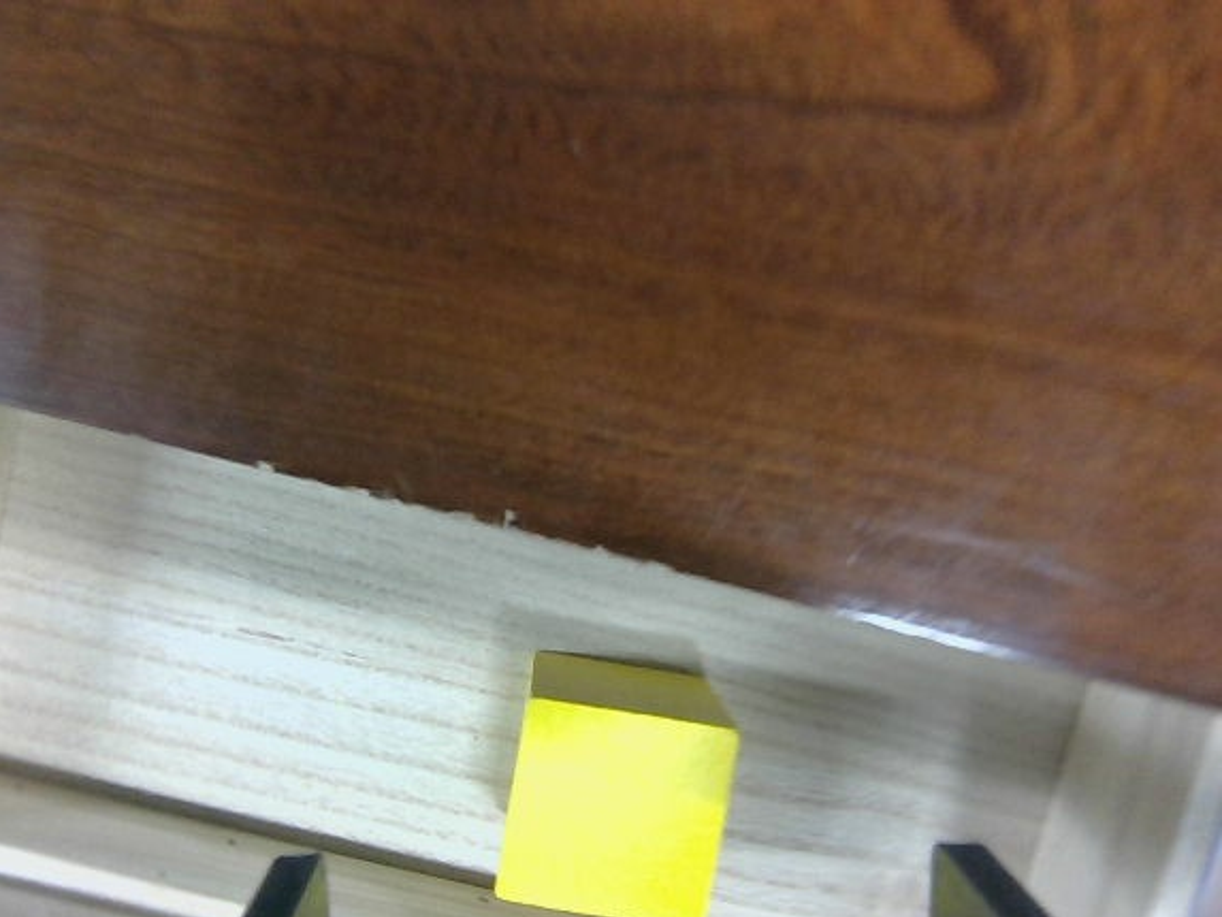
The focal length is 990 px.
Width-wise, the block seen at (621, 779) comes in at 5.2 centimeters.
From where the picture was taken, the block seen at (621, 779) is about 23.9 centimeters away.
